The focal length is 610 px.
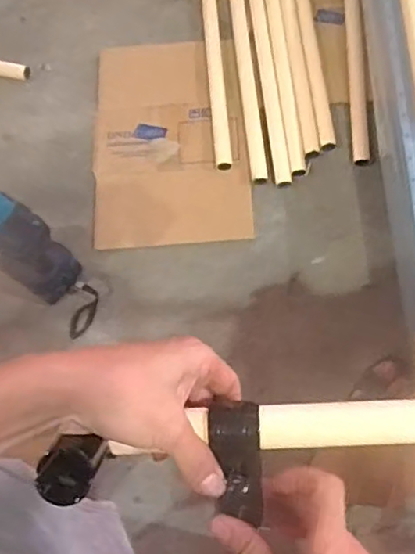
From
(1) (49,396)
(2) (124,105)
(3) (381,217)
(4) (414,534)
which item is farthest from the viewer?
(2) (124,105)

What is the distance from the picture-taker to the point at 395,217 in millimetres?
894

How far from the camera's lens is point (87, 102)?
1.109 metres

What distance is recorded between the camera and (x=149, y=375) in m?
0.357

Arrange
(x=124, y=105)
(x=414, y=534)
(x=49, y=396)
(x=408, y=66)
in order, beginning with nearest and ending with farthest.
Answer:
(x=49, y=396) → (x=414, y=534) → (x=408, y=66) → (x=124, y=105)

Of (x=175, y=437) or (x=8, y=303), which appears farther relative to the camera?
(x=8, y=303)

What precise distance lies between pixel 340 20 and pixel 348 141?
0.830 feet

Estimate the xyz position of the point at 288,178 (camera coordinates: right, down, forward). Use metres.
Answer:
(0.134, -0.163, 0.999)

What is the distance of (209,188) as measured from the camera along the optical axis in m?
1.026

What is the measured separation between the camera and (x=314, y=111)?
1.038m

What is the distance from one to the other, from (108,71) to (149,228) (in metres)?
0.318

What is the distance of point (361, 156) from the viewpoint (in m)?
1.000

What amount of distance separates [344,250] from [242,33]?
45.5 cm

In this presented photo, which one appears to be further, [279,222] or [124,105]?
[124,105]

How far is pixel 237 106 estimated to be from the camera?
106.0 centimetres

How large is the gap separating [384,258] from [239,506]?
2.124 ft

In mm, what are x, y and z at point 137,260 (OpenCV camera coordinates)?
(-113, -28, 1001)

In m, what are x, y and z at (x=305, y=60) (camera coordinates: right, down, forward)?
(0.174, -0.386, 1.075)

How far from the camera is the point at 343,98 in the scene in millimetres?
1046

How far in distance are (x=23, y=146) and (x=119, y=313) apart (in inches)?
14.09

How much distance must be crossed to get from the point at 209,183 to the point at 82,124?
264mm

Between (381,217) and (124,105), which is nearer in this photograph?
(381,217)

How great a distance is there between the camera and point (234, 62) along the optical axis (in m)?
1.097
